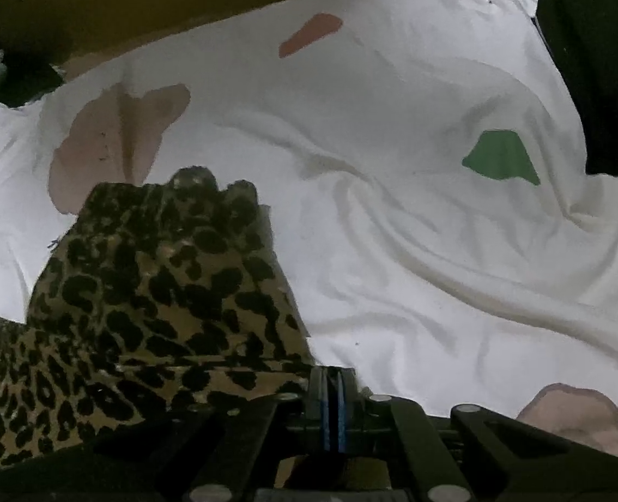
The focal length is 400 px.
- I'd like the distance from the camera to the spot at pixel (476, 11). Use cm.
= 30.9
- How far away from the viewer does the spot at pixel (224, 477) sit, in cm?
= 5.9
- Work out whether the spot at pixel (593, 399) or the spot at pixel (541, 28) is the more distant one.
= spot at pixel (541, 28)
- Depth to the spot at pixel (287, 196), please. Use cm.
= 26.3
